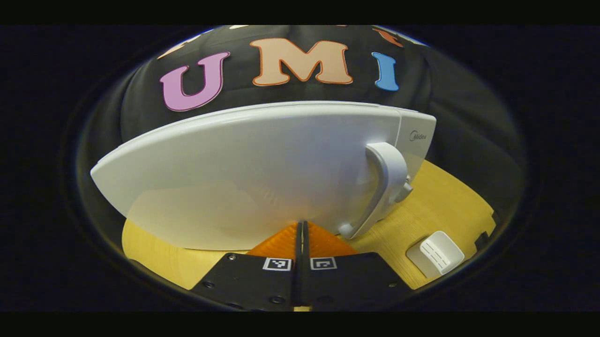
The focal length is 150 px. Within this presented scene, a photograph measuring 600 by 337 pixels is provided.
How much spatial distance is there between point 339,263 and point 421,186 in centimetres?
41.0

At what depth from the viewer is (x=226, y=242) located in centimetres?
15.7

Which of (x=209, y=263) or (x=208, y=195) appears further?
(x=209, y=263)

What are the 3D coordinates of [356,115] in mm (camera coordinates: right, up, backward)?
(38, 42, -89)

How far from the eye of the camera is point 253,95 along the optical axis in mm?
424

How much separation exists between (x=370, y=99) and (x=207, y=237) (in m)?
0.698

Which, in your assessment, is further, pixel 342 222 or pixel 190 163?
pixel 342 222

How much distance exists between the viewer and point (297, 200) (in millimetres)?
125

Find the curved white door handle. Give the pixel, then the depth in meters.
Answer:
(384, 187), 0.103 meters

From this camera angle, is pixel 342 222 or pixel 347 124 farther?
pixel 342 222

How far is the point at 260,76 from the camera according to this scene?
387mm

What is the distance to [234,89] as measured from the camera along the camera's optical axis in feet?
1.294

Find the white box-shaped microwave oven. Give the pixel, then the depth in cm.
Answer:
[262, 173], 10.0 cm

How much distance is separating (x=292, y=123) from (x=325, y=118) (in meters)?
0.021

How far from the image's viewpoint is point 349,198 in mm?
140

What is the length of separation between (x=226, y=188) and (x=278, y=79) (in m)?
0.470

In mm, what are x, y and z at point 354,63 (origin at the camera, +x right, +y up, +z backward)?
(210, 468, -403)

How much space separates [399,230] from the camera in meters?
0.216

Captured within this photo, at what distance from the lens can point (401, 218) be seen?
9.46 inches
